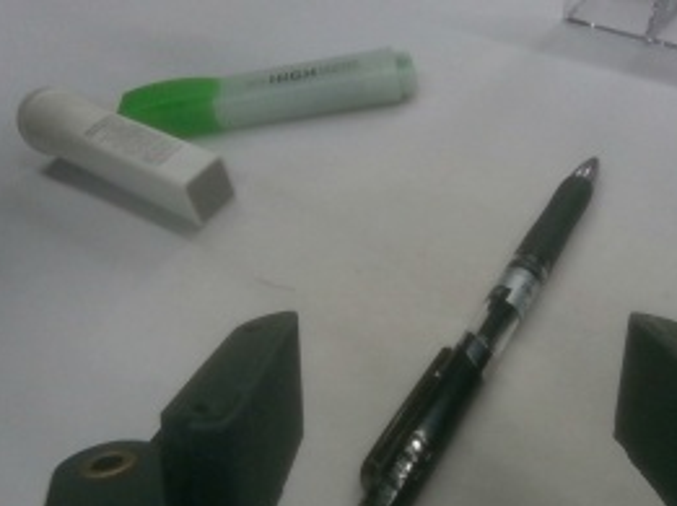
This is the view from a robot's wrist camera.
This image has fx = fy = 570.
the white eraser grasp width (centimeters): 2.3
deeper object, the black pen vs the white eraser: white eraser
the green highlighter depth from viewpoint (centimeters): 22.6
